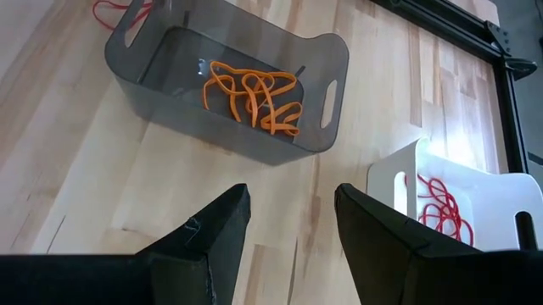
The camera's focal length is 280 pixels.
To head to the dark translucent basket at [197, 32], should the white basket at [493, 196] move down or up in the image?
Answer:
up
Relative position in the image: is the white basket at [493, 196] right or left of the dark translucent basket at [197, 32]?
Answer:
right
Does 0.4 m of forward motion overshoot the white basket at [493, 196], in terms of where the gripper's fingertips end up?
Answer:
yes
